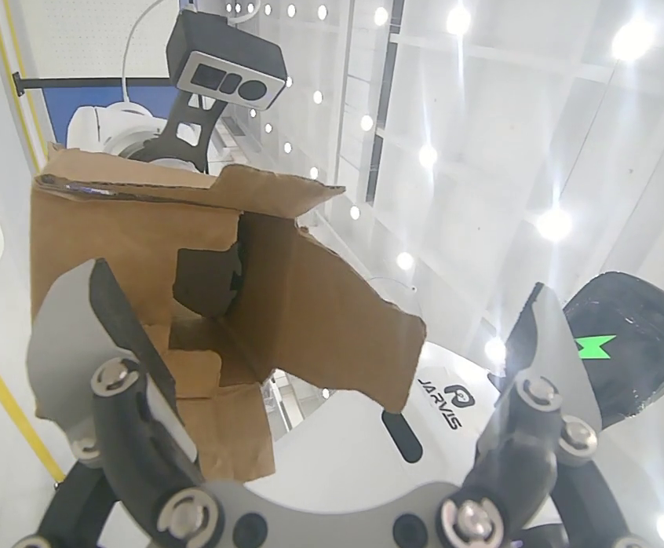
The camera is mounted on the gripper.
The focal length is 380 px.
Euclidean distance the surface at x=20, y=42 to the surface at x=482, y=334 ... 5.28 m
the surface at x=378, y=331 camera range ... 0.14 m
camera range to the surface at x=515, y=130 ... 4.16 m
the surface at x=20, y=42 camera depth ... 2.17 m
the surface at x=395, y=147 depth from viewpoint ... 5.56 m
